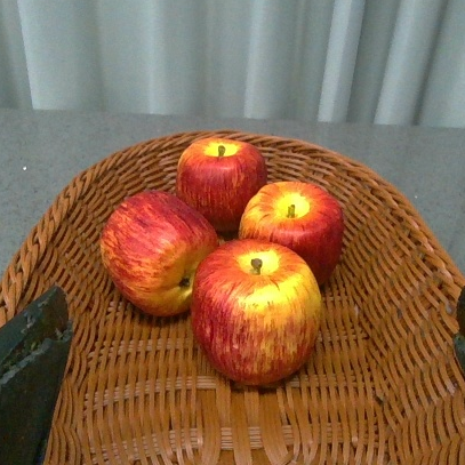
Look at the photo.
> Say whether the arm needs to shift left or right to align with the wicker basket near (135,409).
left
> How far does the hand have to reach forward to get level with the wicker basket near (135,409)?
7.2 centimeters
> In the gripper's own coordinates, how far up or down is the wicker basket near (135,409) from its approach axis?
down by 14.4 centimeters
